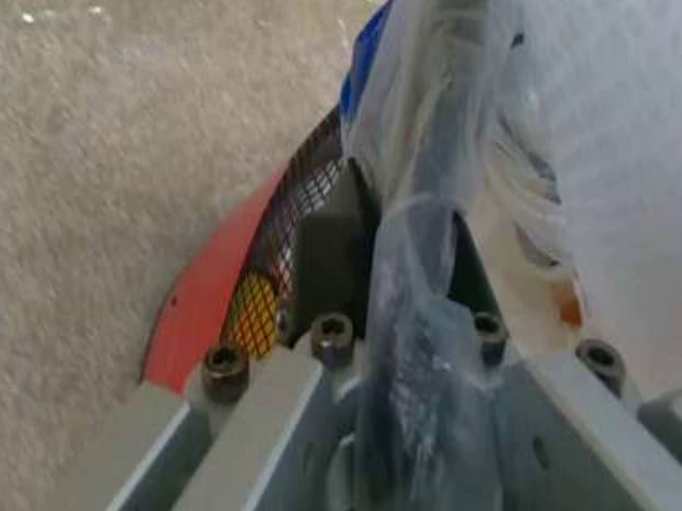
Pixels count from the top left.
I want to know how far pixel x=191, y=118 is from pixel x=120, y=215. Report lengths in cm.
Around 7.2cm, point to point.
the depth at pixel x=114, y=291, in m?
Roughly 0.308m.
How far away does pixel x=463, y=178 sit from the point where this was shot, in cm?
The camera is 11.4cm from pixel x=463, y=178.
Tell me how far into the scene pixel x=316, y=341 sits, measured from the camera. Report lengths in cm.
Around 9.8cm.
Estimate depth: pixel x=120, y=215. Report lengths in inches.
It's about 12.5in away.
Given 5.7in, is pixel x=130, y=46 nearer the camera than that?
nope
